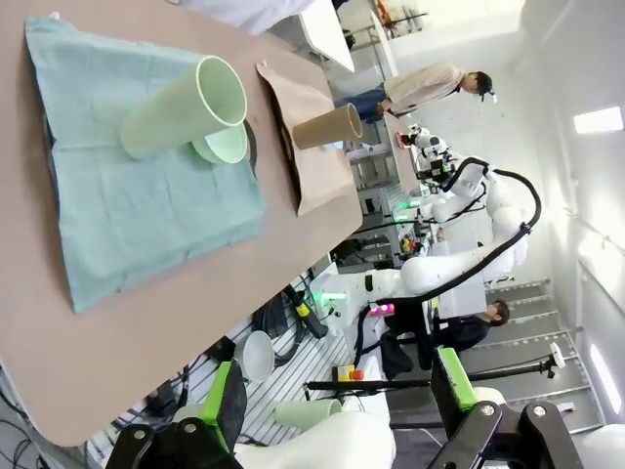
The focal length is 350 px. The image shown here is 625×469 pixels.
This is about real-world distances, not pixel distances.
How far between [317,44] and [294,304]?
0.983 meters

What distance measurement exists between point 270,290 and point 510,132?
523.1cm

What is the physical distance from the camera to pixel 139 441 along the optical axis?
78mm

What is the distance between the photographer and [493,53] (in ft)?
12.619

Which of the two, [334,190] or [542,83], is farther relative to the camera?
[542,83]

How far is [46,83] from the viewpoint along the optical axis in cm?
29.0

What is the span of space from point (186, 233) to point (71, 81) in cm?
26.2

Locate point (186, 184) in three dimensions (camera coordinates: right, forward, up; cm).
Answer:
(-18.9, 51.2, 8.3)

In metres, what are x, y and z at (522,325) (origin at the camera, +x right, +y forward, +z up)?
(2.938, 4.246, -1.198)

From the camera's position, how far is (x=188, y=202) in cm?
51.0

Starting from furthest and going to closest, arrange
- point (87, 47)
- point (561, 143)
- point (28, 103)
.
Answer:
1. point (561, 143)
2. point (87, 47)
3. point (28, 103)

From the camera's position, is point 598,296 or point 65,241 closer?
point 65,241

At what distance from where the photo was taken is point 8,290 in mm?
256

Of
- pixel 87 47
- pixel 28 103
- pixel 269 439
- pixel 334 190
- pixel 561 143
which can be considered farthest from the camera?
pixel 561 143

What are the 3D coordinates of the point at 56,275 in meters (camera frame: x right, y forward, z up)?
(-0.274, 0.313, -0.038)

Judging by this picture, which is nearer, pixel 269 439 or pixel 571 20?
pixel 269 439

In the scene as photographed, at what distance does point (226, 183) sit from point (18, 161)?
360mm

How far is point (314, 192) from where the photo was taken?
3.015ft

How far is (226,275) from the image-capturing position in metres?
0.576

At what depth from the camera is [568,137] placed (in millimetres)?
3454

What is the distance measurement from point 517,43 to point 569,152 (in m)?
1.561

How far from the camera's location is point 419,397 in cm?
367.7

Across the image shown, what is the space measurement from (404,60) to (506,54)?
1.549 m
